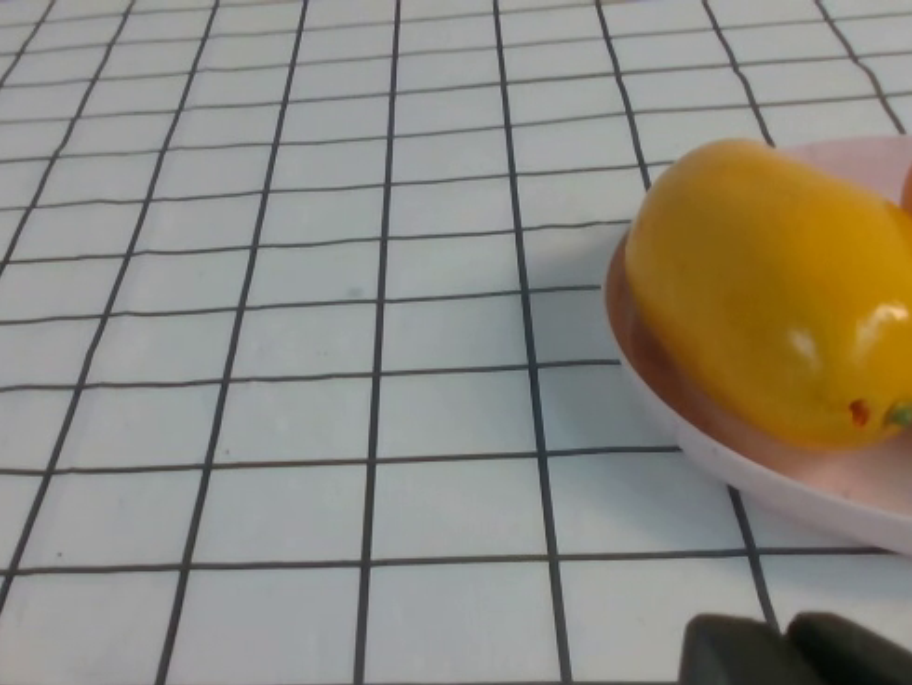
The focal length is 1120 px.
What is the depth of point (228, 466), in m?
0.332
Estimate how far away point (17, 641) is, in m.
0.292
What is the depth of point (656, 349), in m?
0.322
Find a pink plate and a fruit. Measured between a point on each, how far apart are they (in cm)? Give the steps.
Pink plate: pixel (808, 488), depth ≈ 26.3 cm
Fruit: pixel (782, 283), depth ≈ 27.3 cm
Gap across the image ≈ 4.9 cm
Depth gap = 27.3 − 26.3 = 1.0 cm
Distance = √(gap across the image² + depth gap²) = √(4.9² + 1.0²) = 5.0 cm
